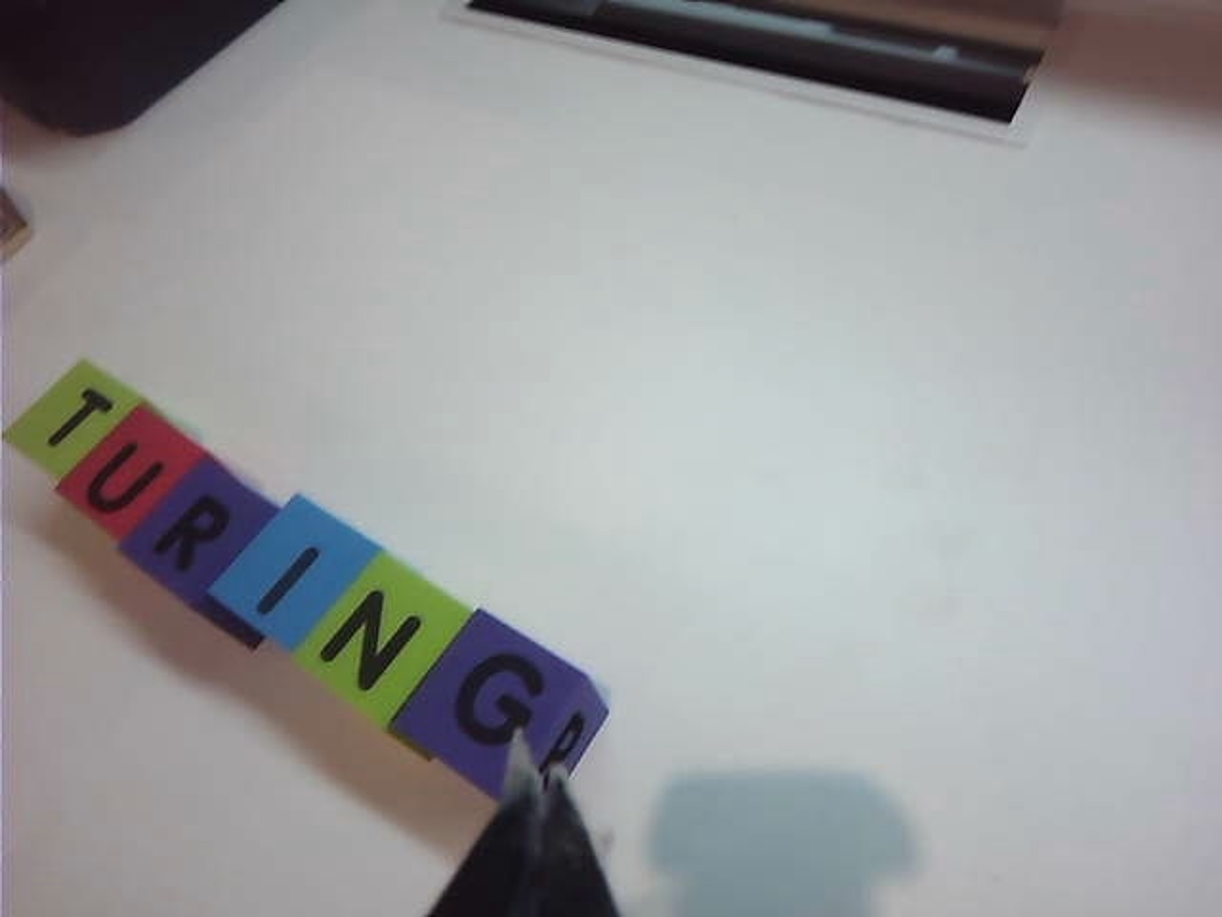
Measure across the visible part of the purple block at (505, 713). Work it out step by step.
True size ≈ 6.5 cm
Opposite edges: (434, 668), (577, 759)
Apparent size = √((577 − 434)² + (759 − 668)²) = 169 px
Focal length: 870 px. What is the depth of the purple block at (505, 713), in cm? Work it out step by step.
Depth = focal length × true size ÷ apparent size = 870 × 6.5 ÷ 169 = 33.5 cm
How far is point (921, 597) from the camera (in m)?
0.351
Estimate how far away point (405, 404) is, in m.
0.441
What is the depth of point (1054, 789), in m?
0.309
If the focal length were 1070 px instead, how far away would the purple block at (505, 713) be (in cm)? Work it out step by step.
Depth = focal length × true size ÷ apparent size = 1070 × 6.5 ÷ 169 = 41.2 cm
